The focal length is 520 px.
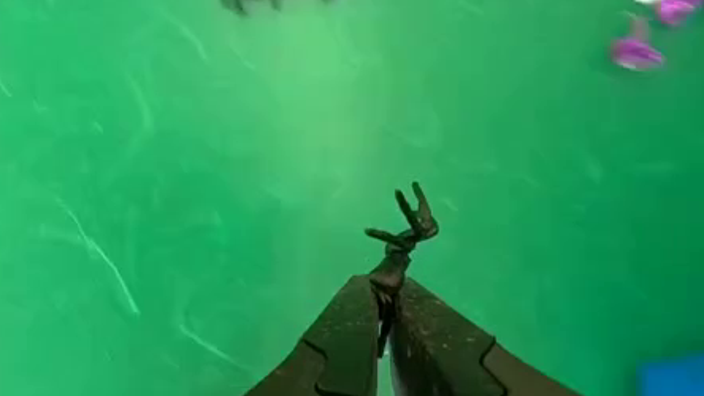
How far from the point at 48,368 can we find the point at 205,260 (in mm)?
72

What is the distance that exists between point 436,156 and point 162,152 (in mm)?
112

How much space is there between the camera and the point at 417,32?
8.48 inches

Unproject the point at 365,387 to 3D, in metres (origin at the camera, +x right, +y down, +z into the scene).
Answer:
(0.002, 0.023, 0.062)

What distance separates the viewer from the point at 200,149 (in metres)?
0.199

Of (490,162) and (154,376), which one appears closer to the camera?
(154,376)

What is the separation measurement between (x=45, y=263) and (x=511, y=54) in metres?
0.208

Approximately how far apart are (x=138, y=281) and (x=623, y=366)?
227 millimetres

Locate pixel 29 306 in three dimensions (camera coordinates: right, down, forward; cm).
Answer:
(-12.3, 4.1, 18.9)

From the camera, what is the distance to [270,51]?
0.203 m

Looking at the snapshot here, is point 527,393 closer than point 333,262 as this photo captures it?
Yes

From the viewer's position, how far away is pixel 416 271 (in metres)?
0.222

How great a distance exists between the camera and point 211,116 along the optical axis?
0.654 ft

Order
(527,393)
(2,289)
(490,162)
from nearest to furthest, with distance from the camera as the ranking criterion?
(527,393)
(2,289)
(490,162)

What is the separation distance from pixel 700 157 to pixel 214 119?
22.7cm

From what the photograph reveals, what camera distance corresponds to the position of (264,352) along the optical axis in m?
0.210

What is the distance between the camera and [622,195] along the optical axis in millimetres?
242

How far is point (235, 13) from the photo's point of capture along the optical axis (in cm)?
19.9

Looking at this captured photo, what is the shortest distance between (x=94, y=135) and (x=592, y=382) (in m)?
0.246

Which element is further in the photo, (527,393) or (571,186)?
(571,186)

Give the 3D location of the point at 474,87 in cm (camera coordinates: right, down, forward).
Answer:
(5.2, -4.7, 22.3)

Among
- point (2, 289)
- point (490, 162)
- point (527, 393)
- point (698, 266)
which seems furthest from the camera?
point (698, 266)

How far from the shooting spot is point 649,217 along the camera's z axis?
246 millimetres
